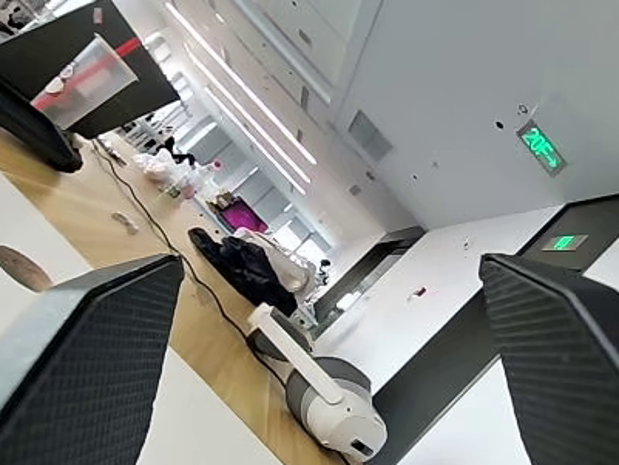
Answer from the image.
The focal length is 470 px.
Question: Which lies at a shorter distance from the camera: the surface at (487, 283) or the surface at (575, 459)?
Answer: The surface at (575, 459)

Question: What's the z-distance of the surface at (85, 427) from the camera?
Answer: 7.1cm

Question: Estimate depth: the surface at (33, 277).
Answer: 35.9cm

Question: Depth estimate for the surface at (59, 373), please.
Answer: 6.5cm

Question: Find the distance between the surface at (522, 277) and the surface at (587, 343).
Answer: 2.0cm

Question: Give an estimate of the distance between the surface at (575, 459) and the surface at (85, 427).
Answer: 7.3cm

